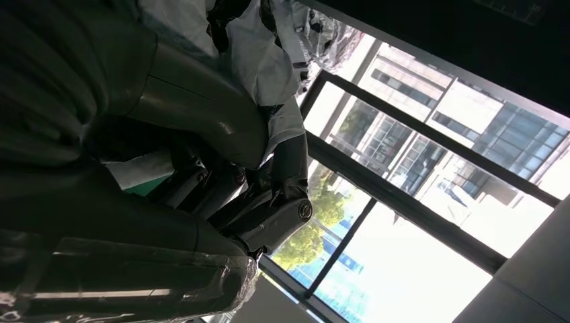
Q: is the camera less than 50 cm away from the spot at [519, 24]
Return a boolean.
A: true
